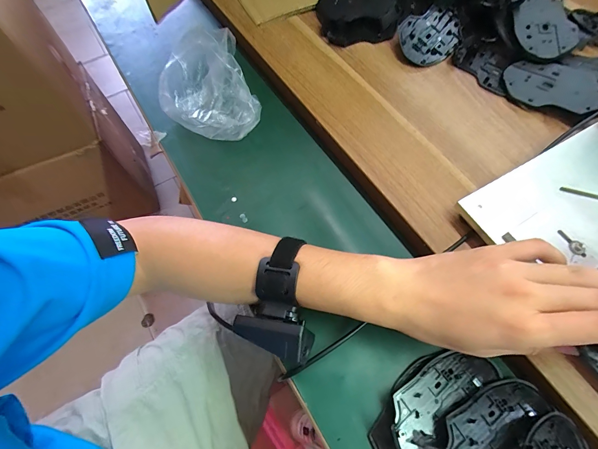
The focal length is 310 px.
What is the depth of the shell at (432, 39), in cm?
44.9
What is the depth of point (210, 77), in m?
0.350
